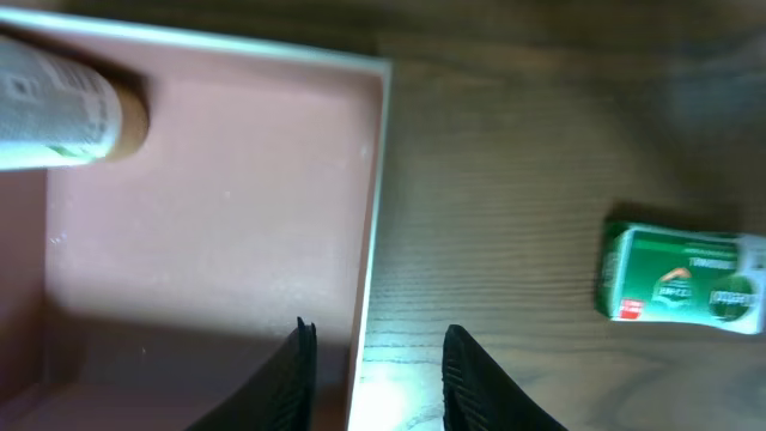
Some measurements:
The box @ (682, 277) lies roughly 21 centimetres from the fingertips.
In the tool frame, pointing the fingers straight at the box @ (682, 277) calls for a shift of 17 centimetres right and 5 centimetres down.
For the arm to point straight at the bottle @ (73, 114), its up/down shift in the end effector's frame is 4 centimetres up.
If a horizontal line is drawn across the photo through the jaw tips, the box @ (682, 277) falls above it.
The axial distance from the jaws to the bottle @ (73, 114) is 9 centimetres.
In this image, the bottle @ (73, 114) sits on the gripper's left.
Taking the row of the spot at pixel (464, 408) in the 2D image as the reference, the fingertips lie above it.
